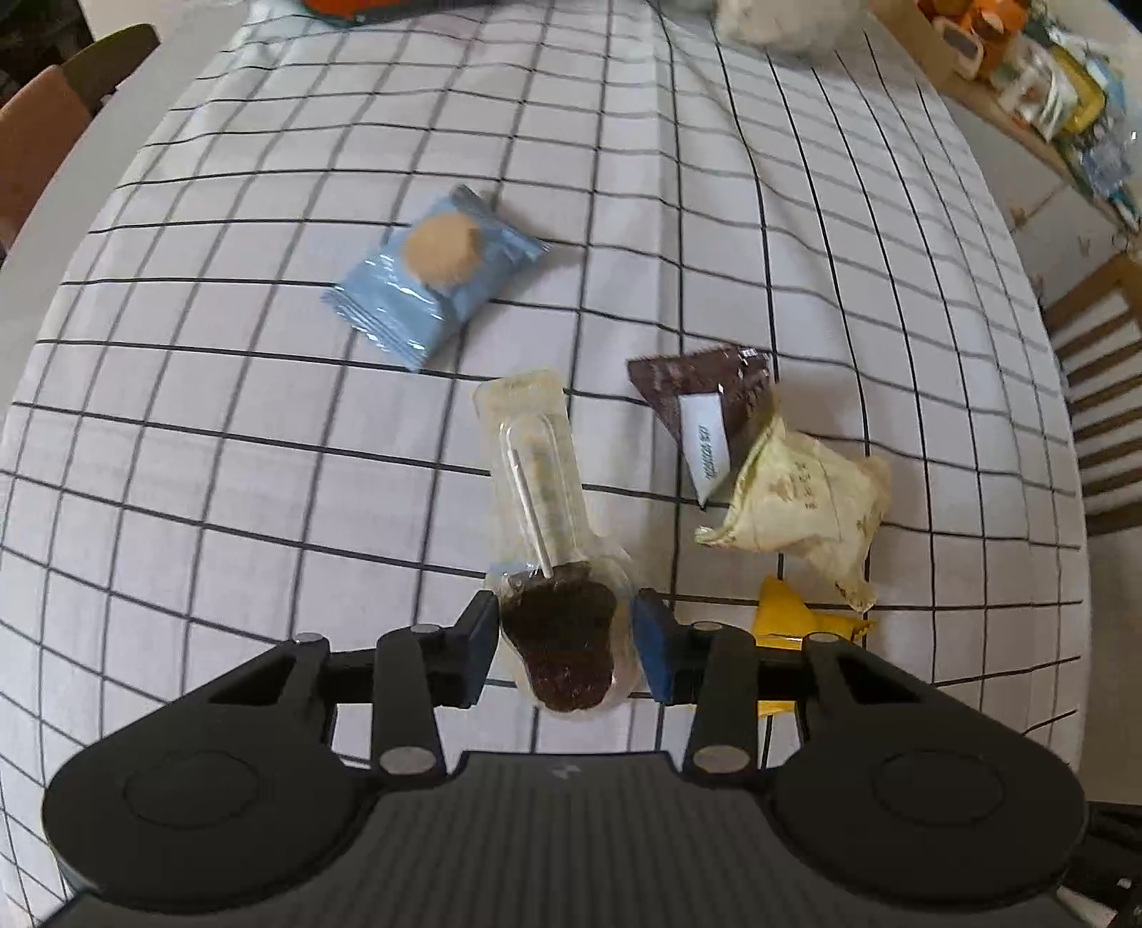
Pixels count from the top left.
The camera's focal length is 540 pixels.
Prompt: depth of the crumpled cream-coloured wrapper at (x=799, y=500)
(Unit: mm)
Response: Approximately 172mm.

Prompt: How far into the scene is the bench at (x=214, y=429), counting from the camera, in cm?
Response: Around 19.0cm.

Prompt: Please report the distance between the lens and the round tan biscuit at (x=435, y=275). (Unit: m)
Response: The camera is 0.205m from the round tan biscuit at (x=435, y=275).

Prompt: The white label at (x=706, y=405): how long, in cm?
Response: About 3.8cm, I think.

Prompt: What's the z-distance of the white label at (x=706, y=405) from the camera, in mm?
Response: The camera is 185mm from the white label at (x=706, y=405).

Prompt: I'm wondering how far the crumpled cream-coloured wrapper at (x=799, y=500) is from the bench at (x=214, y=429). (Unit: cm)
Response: They're about 23.1cm apart.

